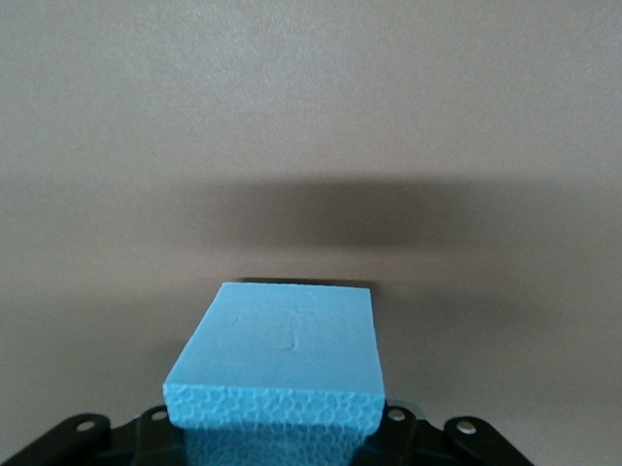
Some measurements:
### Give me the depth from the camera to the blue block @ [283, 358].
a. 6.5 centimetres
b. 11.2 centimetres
b

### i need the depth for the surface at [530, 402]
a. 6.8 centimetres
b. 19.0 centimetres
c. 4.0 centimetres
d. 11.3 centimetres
b

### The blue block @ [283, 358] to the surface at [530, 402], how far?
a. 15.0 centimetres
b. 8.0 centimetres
a

